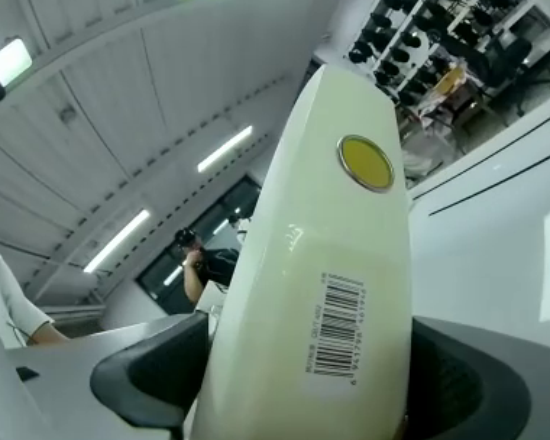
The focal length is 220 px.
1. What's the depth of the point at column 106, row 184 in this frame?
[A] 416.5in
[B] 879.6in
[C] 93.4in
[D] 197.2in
[C] 93.4in
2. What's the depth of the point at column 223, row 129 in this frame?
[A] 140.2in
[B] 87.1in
[A] 140.2in
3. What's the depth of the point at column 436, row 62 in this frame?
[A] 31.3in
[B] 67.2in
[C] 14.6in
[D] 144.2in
[B] 67.2in
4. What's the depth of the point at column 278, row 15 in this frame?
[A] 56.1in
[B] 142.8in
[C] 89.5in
[C] 89.5in
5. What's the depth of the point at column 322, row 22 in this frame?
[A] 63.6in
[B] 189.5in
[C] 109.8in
[C] 109.8in
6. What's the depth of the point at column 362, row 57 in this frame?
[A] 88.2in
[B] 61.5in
[A] 88.2in
